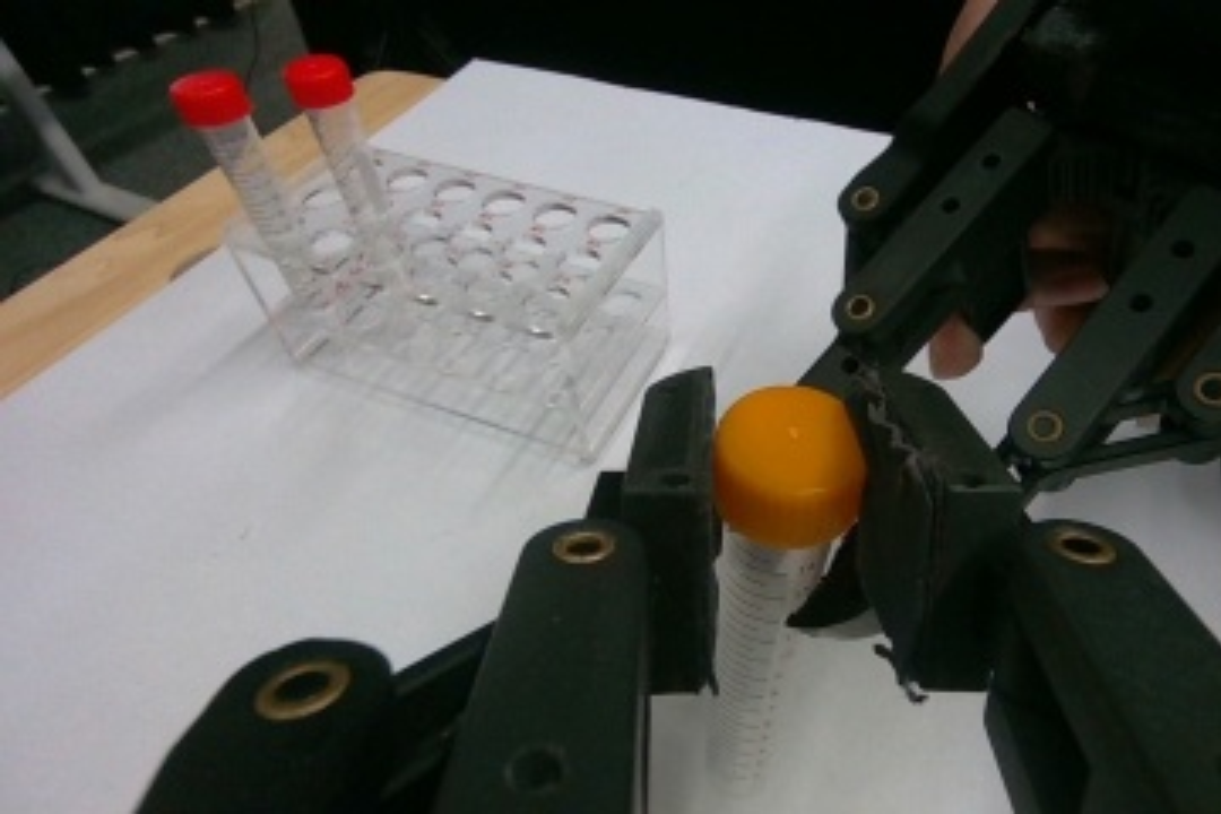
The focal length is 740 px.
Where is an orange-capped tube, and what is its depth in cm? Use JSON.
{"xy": [785, 446], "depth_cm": 8.9}
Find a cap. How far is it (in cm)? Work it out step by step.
Location: (208, 93)
Edges: (210, 72), (210, 127)
Span in pixels = 127 - 72 = 55 px
Actual span ≈ 1.9 cm
Distance = focal length × actual span / span in pixels = 740 × 1.9 / 55 = 25.6 cm
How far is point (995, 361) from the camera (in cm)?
34.3
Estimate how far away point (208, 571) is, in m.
0.27
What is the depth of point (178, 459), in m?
0.30
